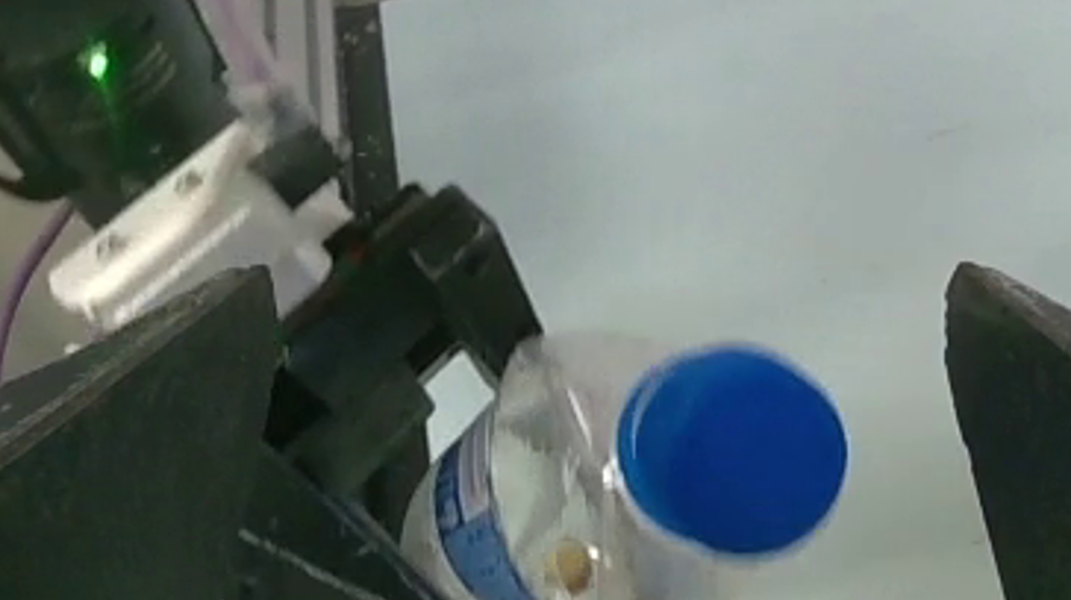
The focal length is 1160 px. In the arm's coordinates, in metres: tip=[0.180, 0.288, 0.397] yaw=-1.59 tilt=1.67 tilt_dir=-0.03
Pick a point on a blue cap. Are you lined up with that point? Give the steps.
Blue cap: at (731, 439)
Going straight down, the gripper lands at: (634, 422)
Error right in the picture: about 0.014 m
Error up in the picture: about -0.003 m
Picture right, in the arm's axes = (cos(yaw), sin(yaw)) = (cos(-1.59), sin(-1.59)) = (-0.019, -1.000)
Picture up, in the arm's axes = (-sin(yaw), cos(yaw)) = (1.000, -0.019)
Move = error right * picture right + error up * picture up = 0.014 * (-0.019, -1.000) + (-0.003) * (1.000, -0.019) = (-0.003, -0.014) m
Target = tip + move = (0.180, 0.288) + (-0.003, -0.014) = (0.177, 0.274) m
Distance to move = sqrt((-0.003)^2 + (-0.014)^2) = 0.014 m
Lined up (within 0.02 m)? 0.014 < 0.02, so yes
